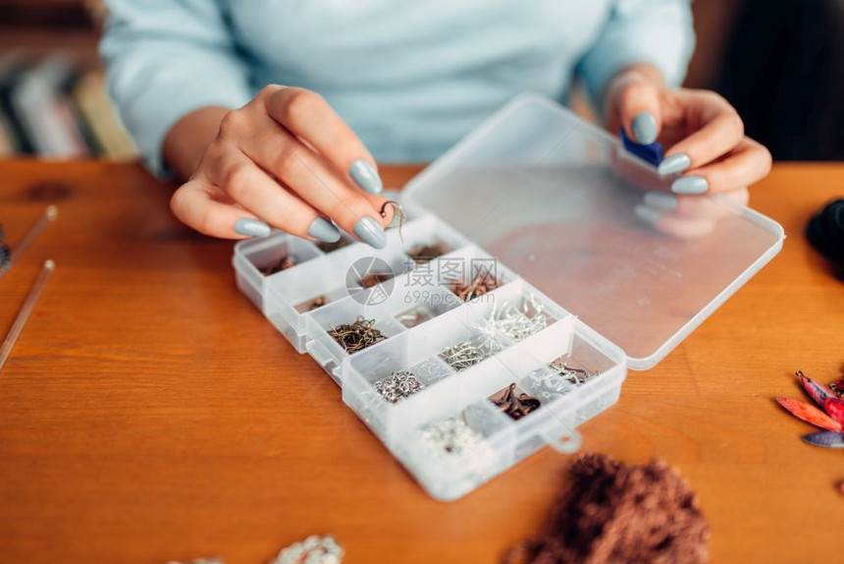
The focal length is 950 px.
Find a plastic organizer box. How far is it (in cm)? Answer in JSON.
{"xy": [539, 267], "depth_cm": 40.9}
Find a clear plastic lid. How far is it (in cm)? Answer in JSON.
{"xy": [594, 227], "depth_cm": 42.9}
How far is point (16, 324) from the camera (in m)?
0.384
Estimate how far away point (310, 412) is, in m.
0.349
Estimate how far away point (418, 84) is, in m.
0.510
